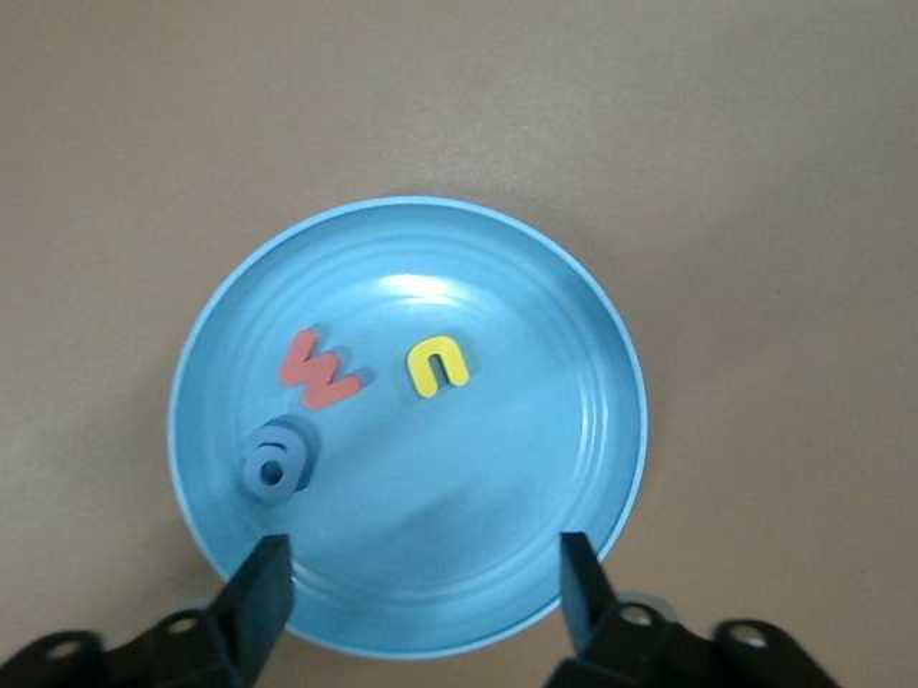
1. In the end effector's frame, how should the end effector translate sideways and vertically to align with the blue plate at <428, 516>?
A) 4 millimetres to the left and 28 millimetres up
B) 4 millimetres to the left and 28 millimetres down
B
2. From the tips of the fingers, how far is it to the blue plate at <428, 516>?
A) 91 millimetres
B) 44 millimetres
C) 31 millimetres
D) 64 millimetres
A
